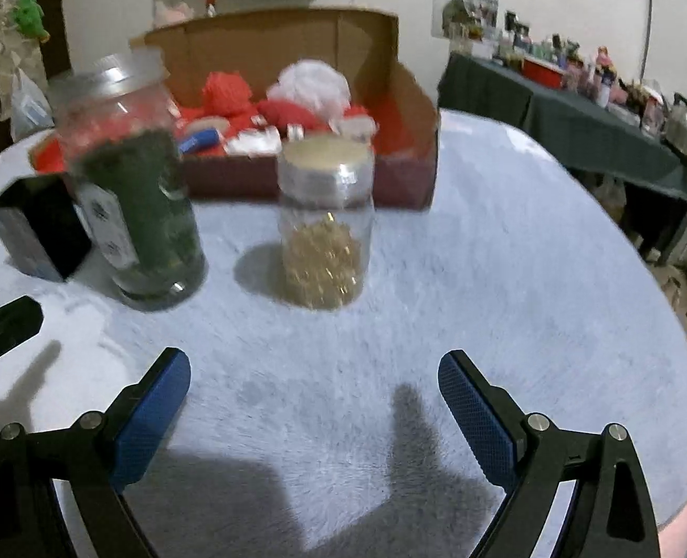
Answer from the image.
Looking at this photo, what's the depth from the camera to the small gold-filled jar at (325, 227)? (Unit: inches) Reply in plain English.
Measured from the camera, the small gold-filled jar at (325, 227) is 5.1 inches away.
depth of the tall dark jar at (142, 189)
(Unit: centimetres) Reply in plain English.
From where the picture was taken, the tall dark jar at (142, 189) is about 11.1 centimetres away.
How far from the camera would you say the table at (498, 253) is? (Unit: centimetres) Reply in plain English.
The table at (498, 253) appears at a camera distance of 20.2 centimetres.
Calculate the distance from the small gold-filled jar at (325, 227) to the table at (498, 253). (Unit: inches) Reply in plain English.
Straight-line distance, the small gold-filled jar at (325, 227) to the table at (498, 253): 5.3 inches.
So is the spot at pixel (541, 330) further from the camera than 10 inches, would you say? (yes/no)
no
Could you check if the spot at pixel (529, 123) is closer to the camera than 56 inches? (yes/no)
yes
